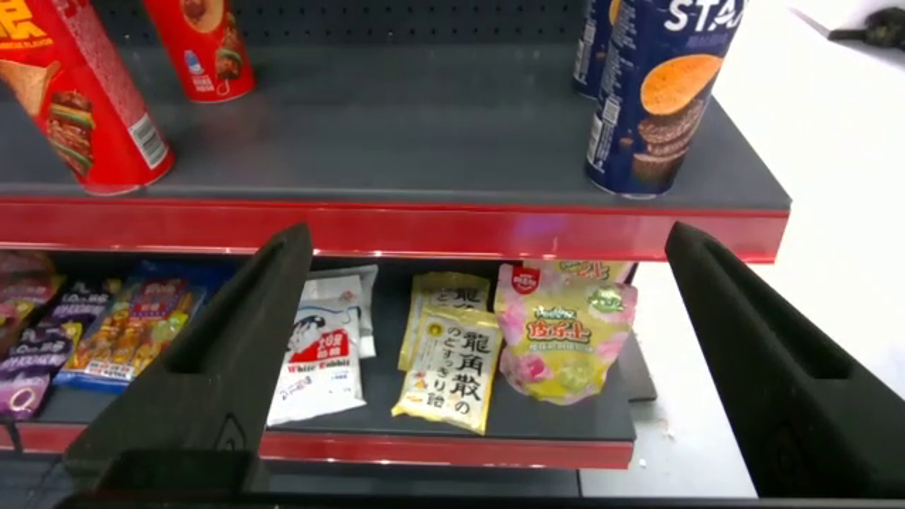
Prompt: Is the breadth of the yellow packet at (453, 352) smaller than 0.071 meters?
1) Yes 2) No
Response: 2

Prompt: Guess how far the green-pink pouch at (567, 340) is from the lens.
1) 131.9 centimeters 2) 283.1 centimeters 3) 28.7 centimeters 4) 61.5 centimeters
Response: 4

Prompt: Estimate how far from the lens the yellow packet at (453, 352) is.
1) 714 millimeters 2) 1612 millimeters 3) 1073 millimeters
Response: 1

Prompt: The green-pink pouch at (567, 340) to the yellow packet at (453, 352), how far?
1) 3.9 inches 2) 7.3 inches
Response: 2

